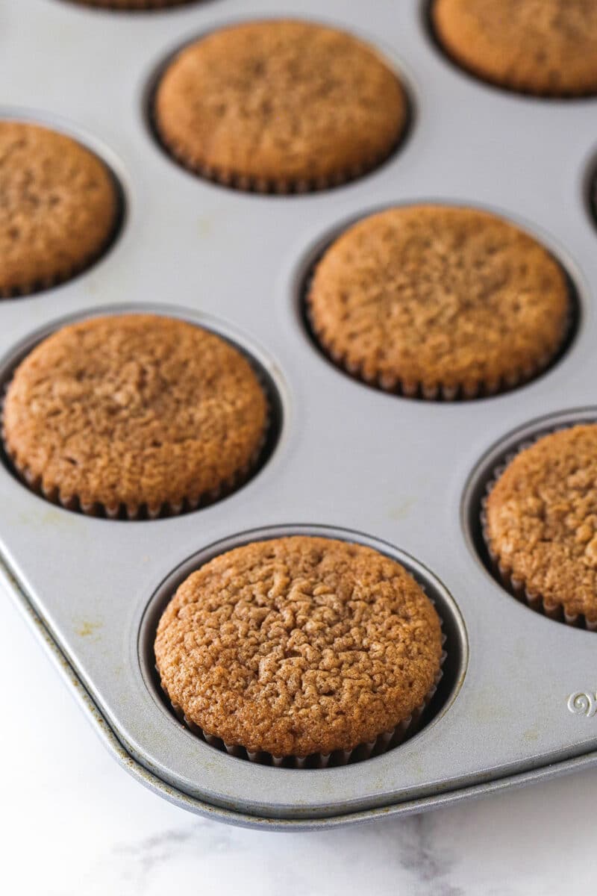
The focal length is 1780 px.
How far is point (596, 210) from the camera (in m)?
0.507
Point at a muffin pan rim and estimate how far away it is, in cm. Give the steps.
Position in the image: (322, 532)
Endpoints: (151, 596), (465, 626)
Size in pixels = sqrt((465 - 151)^2 + (626 - 596)^2) = 315 px
Physical size: about 7.3 cm
Depth = focal length * physical size / size in pixels = 1780 * 7.3 / 315 = 41.3 cm
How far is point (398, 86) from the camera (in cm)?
53.2
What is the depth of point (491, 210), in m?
0.500
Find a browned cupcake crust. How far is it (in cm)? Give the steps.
Position in the image: (300, 646)
Endpoints: (155, 649), (439, 641)
Size in pixels = sqrt((439 - 155)^2 + (649 - 641)^2) = 284 px
Physical size: about 6.3 cm
Depth = focal length * physical size / size in pixels = 1780 * 6.3 / 284 = 39.5 cm
